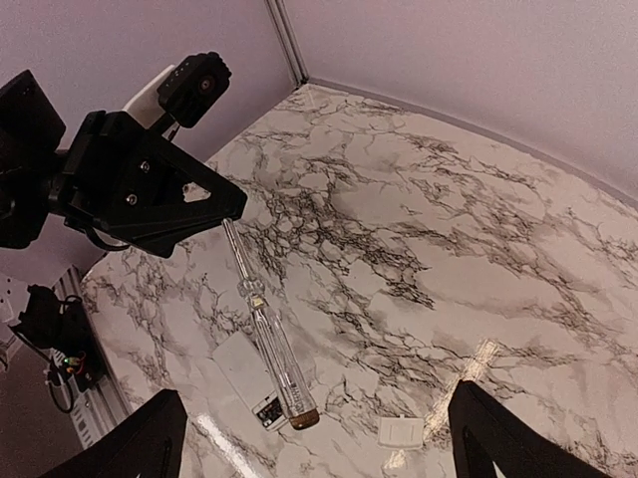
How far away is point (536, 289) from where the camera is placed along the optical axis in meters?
0.359

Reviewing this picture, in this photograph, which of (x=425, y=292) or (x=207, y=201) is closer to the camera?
(x=207, y=201)

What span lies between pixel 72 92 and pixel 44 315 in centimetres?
39.8

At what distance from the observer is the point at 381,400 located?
1.128ft

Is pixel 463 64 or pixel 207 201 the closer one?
pixel 207 201

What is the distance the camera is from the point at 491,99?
1.632 ft

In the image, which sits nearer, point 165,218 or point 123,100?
point 165,218

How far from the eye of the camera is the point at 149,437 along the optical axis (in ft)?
0.227

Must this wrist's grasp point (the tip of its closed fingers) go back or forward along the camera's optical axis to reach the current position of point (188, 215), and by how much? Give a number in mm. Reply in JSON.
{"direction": "forward", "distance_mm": 84}

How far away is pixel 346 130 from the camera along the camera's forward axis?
63.1 cm

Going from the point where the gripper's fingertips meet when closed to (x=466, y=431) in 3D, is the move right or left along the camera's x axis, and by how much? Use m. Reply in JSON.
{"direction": "right", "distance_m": 0.043}

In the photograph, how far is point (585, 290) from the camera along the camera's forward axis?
0.334 m

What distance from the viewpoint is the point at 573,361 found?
0.964 feet

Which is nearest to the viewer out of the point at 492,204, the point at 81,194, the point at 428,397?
the point at 81,194

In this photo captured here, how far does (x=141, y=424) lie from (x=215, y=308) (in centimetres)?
42.5

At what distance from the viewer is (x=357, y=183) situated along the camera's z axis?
1.776 ft

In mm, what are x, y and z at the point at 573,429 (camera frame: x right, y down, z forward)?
(282, 208, 252)

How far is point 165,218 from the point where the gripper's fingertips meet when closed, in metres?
0.133

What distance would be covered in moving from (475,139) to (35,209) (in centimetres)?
61.4

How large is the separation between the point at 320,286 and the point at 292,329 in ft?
0.223

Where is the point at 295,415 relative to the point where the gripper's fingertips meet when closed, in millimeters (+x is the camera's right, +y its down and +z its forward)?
(-9, 25, 39)

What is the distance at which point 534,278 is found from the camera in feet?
1.206

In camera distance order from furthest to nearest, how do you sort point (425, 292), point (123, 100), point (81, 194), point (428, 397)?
point (123, 100), point (425, 292), point (428, 397), point (81, 194)

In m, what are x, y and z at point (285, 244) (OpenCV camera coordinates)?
(-0.038, 0.012, 0.509)

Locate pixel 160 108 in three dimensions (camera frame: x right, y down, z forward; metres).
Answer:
(-0.106, -0.090, 0.214)

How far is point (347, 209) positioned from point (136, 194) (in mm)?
372

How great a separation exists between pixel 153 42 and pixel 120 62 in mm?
77
